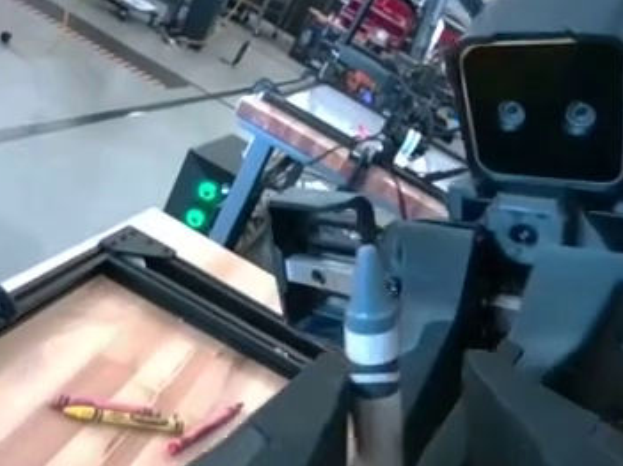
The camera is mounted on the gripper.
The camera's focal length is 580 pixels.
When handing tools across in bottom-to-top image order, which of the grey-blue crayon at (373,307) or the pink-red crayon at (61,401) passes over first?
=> the pink-red crayon
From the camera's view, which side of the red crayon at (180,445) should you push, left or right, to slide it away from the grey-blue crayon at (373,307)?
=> right
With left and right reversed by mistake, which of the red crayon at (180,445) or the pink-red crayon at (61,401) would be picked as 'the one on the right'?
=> the pink-red crayon
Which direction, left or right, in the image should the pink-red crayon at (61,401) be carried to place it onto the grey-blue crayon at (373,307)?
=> right
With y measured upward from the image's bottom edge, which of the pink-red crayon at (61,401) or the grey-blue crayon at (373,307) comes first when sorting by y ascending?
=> the pink-red crayon
